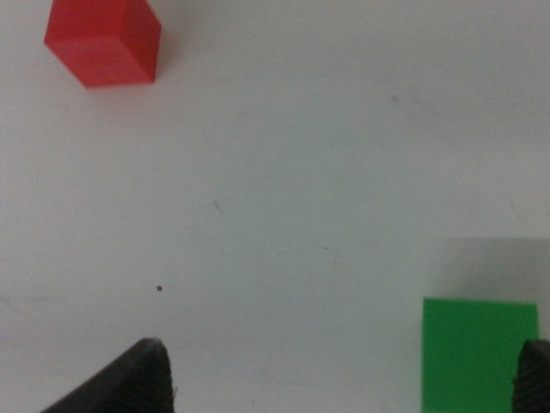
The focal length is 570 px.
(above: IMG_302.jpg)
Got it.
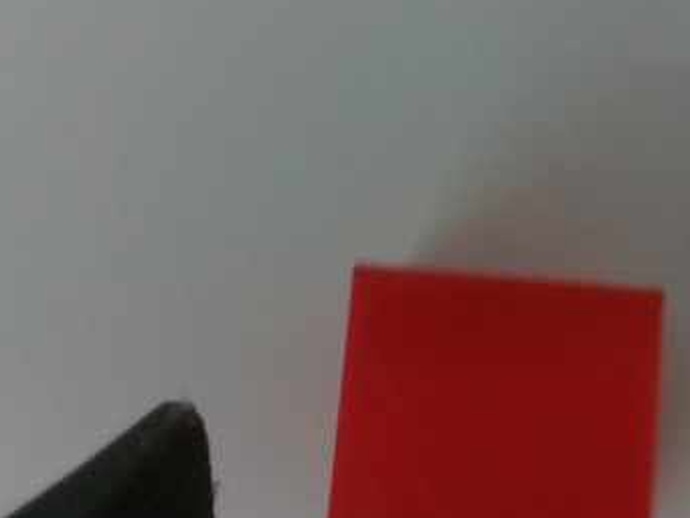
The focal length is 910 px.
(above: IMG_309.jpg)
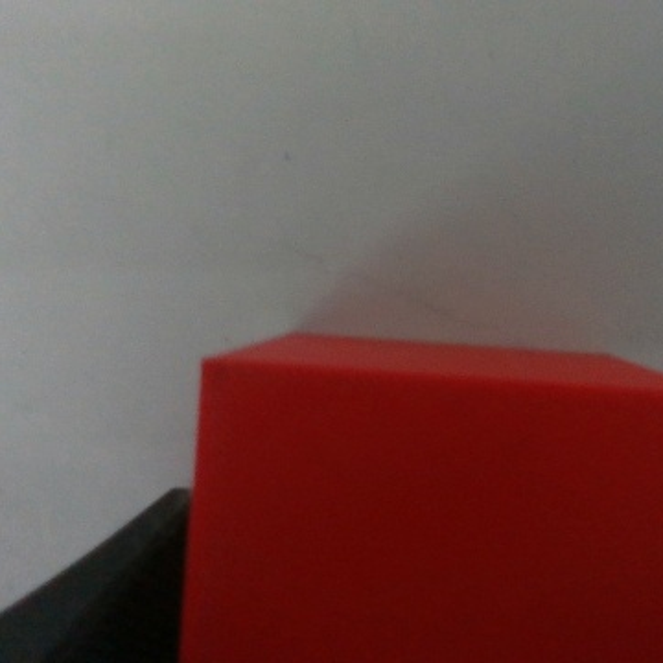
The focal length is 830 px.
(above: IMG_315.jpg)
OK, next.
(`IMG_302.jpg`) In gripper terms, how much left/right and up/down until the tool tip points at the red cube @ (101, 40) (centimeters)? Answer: Left by 13.5 centimeters, up by 5.6 centimeters
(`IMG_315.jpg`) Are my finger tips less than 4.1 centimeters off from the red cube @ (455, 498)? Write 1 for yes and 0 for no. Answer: 1
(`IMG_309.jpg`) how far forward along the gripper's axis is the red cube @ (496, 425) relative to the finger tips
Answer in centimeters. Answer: Approximately 2.2 centimeters
